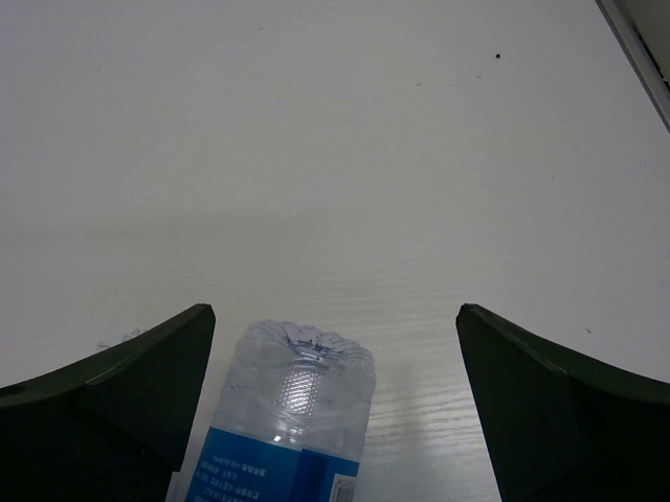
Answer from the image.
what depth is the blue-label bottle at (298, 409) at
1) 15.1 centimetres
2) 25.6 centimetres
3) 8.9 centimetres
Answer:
1) 15.1 centimetres
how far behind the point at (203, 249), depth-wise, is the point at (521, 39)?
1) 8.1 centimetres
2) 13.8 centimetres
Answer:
1) 8.1 centimetres
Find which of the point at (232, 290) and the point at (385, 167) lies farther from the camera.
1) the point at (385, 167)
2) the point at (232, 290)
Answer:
1) the point at (385, 167)
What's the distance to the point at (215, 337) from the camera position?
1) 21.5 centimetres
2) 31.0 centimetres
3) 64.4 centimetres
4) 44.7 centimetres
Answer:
1) 21.5 centimetres
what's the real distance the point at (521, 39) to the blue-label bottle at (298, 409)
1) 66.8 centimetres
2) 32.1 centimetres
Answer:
2) 32.1 centimetres
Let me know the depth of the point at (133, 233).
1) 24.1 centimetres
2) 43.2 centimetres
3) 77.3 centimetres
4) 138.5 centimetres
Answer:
1) 24.1 centimetres
